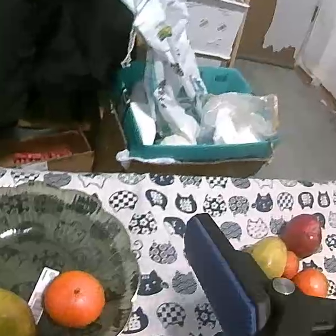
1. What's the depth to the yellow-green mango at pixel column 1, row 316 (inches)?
11.3 in.
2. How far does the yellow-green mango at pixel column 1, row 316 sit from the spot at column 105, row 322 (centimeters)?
12.0 cm.
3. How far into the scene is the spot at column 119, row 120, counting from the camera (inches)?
26.7 in.
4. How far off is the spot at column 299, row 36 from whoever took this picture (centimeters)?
187.4 cm.
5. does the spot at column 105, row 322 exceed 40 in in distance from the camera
No.
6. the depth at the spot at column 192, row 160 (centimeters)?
67.0 cm.
